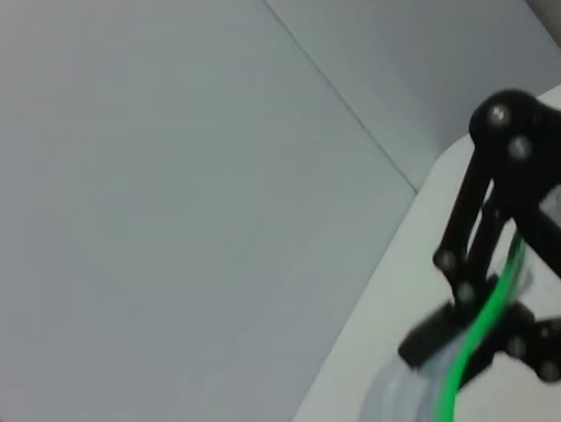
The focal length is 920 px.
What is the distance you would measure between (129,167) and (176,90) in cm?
7.1

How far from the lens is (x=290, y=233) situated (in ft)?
2.108

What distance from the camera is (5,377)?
18.77 inches

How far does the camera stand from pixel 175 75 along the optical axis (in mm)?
603

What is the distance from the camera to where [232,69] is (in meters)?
0.640

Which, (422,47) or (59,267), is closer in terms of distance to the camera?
(59,267)

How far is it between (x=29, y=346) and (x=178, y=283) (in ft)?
0.358

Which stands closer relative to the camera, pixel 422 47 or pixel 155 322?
pixel 155 322

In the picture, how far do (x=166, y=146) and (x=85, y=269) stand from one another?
104mm

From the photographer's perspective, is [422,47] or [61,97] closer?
[61,97]

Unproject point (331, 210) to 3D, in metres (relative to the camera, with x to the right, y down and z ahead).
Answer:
(0.037, -0.001, 0.675)

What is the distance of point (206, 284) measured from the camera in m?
0.582

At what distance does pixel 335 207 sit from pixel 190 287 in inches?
6.00

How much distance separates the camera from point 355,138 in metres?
0.709

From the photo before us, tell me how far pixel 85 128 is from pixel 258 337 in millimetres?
176

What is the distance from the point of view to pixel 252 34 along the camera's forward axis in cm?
66.0

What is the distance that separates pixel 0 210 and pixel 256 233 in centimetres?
18.7

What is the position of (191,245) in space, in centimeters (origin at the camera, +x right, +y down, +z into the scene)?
(-5.6, 2.2, 58.1)

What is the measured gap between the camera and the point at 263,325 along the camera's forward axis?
0.606 meters

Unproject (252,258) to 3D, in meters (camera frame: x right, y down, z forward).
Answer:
(-0.019, 0.032, 0.613)

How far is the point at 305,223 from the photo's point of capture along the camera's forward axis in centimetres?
65.5
